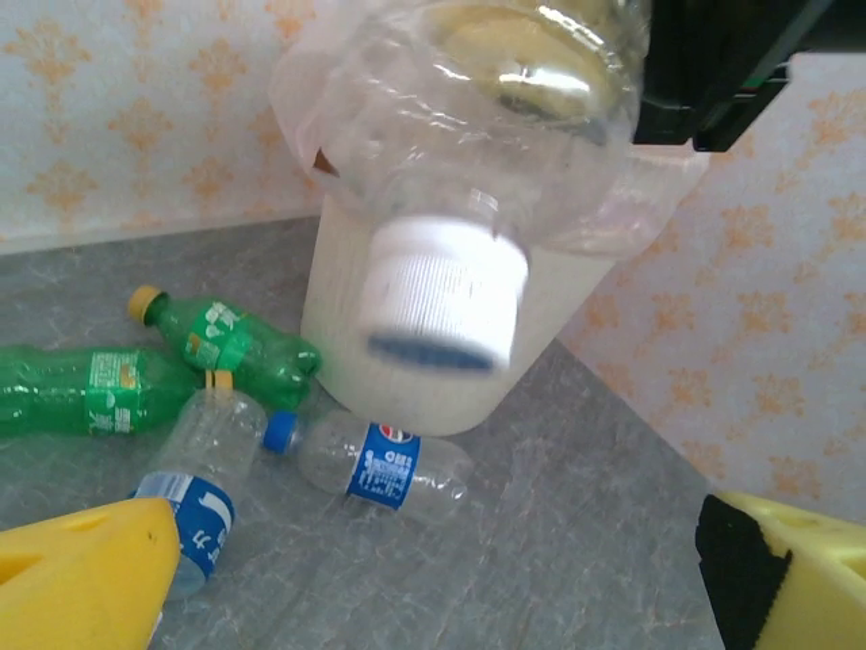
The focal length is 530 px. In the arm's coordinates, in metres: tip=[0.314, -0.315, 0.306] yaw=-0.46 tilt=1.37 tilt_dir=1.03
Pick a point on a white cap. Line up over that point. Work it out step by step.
White cap: pixel (443, 287)
Where the gripper would land: below the picture
Error right in the picture ≈ -0.010 m
Error up in the picture ≈ 0.025 m
Picture right, in the arm's axes = (cos(yaw), sin(yaw)) = (cos(-0.46), sin(-0.46)) = (0.896, -0.444)
Picture up, in the arm's axes = (-sin(yaw), cos(yaw)) = (0.444, 0.896)
Move = error right × picture right + error up × picture up = -0.010 × (0.896, -0.444) + 0.025 × (0.444, 0.896) = (0.002, 0.027) m
New position = tip + move = (0.314, -0.315) + (0.002, 0.027) = (0.316, -0.288) m
Distance to move = √(0.002² + 0.027²) = 0.027 m
Lined up before the move (within 0.02 m)? 0.027 ≥ 0.02, so no
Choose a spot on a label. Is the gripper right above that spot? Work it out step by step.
Label: pixel (383, 474)
Where the gripper would land: below the picture
Error right in the picture ≈ 0.054 m
Error up in the picture ≈ 0.183 m
Picture right, in the arm's axes = (cos(yaw), sin(yaw)) = (cos(-0.46), sin(-0.46)) = (0.896, -0.444)
Picture up, in the arm's axes = (-sin(yaw), cos(yaw)) = (0.444, 0.896)
Move = error right × picture right + error up × picture up = 0.054 × (0.896, -0.444) + 0.183 × (0.444, 0.896) = (0.130, 0.140) m
New position = tip + move = (0.314, -0.315) + (0.130, 0.140) = (0.444, -0.175) m
Distance to move = √(0.130² + 0.140²) = 0.191 m
Lined up (within 0.02 m)? 0.191 ≥ 0.02, so no
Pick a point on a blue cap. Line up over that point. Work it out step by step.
Blue cap: pixel (280, 427)
Where the gripper would land: below the picture
Error right in the picture ≈ -0.025 m
Error up in the picture ≈ 0.211 m
Picture right, in the arm's axes = (cos(yaw), sin(yaw)) = (cos(-0.46), sin(-0.46)) = (0.896, -0.444)
Picture up, in the arm's axes = (-sin(yaw), cos(yaw)) = (0.444, 0.896)
Move = error right × picture right + error up × picture up = -0.025 × (0.896, -0.444) + 0.211 × (0.444, 0.896) = (0.071, 0.200) m
New position = tip + move = (0.314, -0.315) + (0.071, 0.200) = (0.385, -0.115) m
Distance to move = √(0.071² + 0.200²) = 0.212 m
Lined up before the move (within 0.02 m)? 0.212 ≥ 0.02, so no
